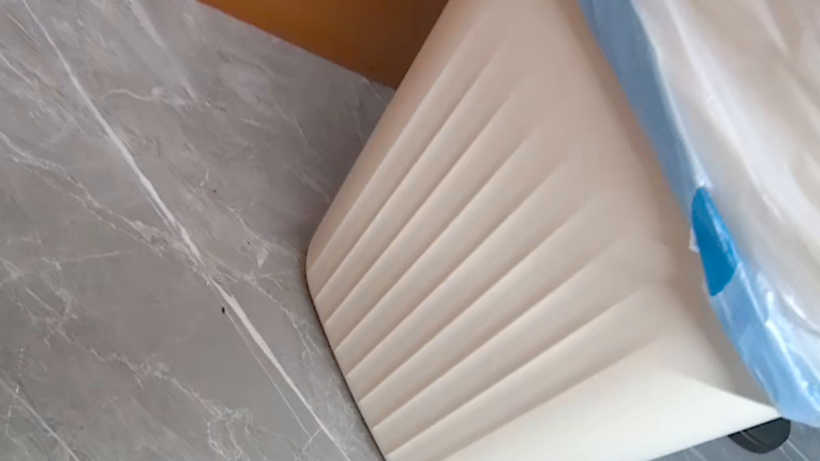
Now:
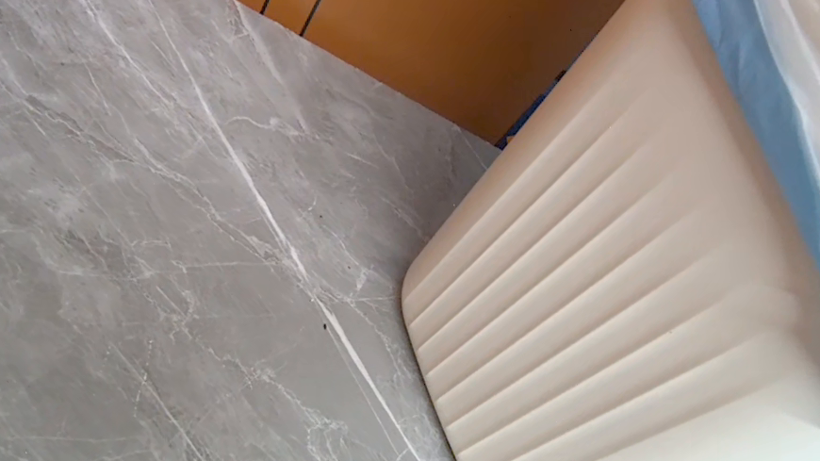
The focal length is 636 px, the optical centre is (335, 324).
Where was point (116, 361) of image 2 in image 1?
out of view
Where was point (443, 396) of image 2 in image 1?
[353, 369]
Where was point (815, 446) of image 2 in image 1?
[702, 401]
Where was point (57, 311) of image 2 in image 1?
out of view
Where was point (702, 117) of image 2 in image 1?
[567, 57]
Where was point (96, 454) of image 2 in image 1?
out of view
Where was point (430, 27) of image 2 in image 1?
out of view
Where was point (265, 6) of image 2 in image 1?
out of view
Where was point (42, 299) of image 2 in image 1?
out of view
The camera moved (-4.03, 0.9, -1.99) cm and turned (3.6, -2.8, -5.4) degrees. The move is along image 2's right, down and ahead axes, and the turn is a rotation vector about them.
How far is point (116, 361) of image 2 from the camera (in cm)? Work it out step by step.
In image 1: out of view, so can't triangulate
Depth by eye ≈ 31.6 cm
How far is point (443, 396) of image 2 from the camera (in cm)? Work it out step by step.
In image 1: (353, 369)
Lens distortion: small
Without the rotation = (353, 369) rotated by (-3.6, 2.8, 5.4) degrees = (378, 412)
Shift in x = 378 - 443 = -65 px
Pixels from centre = 378 - 335 = 43 px
Depth = (focal length * move right - pixels from centre * move ahead) / shift = (636 * (-4.03) - 43 * (-1.99)) / (-65) = (-2563.08 - (-85.57)) / (-65) = -2477.51 / (-65) = 38.1 cm
